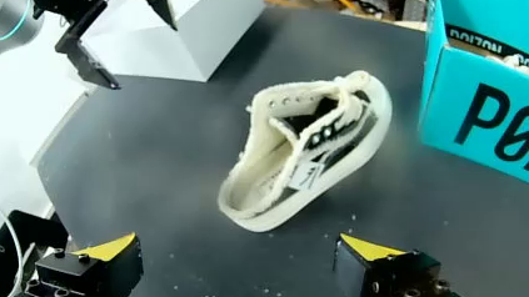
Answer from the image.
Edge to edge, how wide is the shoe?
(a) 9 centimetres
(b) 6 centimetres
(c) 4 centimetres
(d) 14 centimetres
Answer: (d) 14 centimetres
